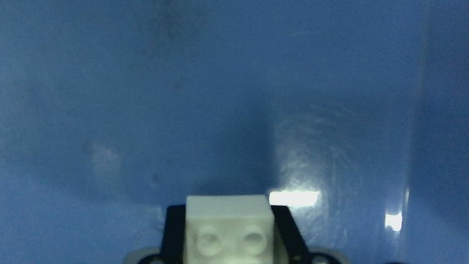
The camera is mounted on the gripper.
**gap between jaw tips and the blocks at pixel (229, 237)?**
1.4 centimetres

